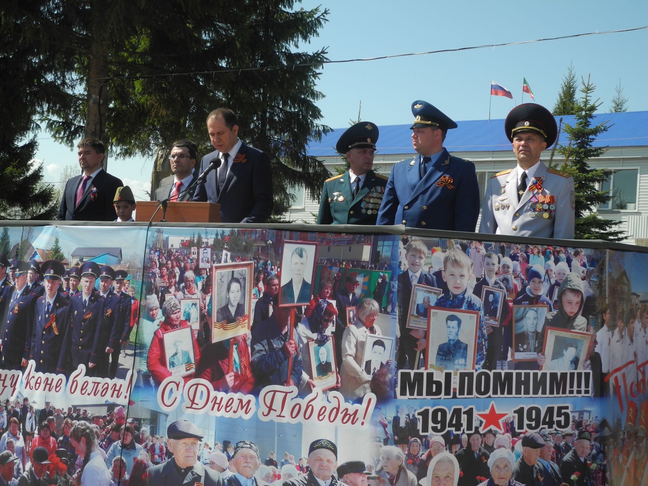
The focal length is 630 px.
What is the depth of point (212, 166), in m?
3.656
